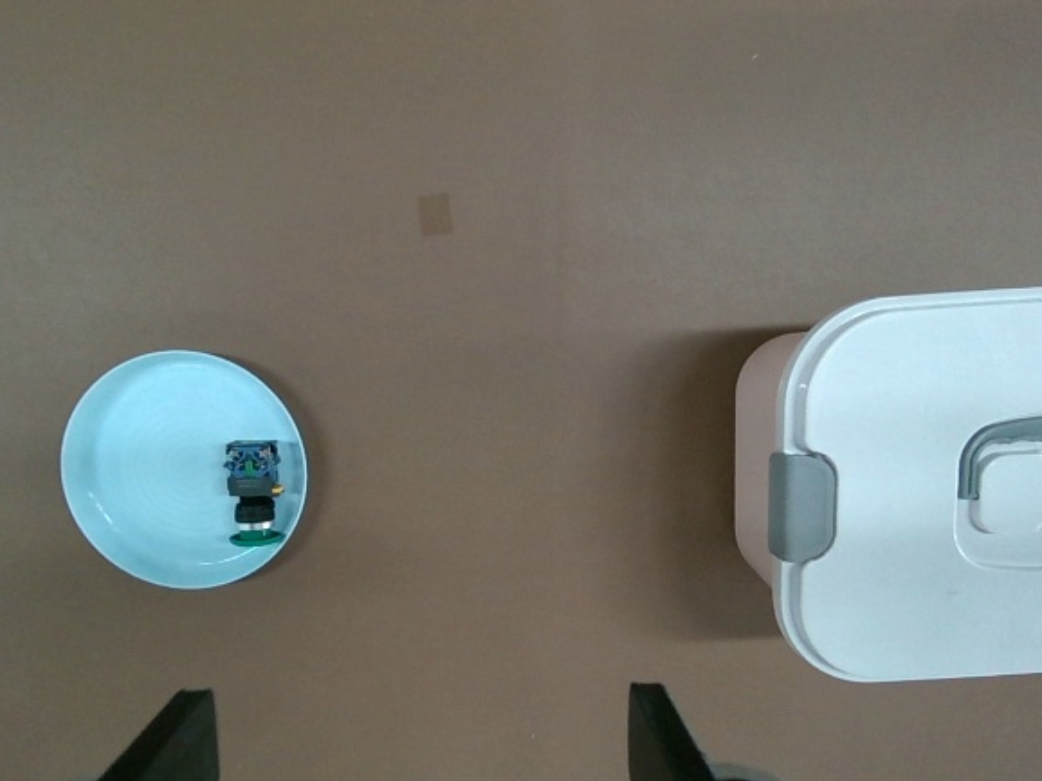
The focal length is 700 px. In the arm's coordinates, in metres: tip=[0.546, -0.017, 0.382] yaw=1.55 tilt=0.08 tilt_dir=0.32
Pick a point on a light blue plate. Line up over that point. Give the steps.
Light blue plate: pixel (150, 430)
Spot straight below the gripper: (444, 432)
Error right in the picture ~ -0.225 m
Error up in the picture ~ 0.007 m
Picture right, in the arm's axes = (cos(yaw), sin(yaw)) = (cos(1.55), sin(1.55)) = (0.021, 1.000)
Picture up, in the arm's axes = (-sin(yaw), cos(yaw)) = (-1.000, 0.021)
Move = error right * picture right + error up * picture up = -0.225 * (0.021, 1.000) + 0.007 * (-1.000, 0.021) = (-0.012, -0.225) m
Target = tip + move = (0.546, -0.017) + (-0.012, -0.225) = (0.534, -0.242) m
Distance to move = sqrt((-0.012)**2 + (-0.225)**2) = 0.225 m
Lined up before moving (within 0.02 m)? 0.225 >= 0.02, so no
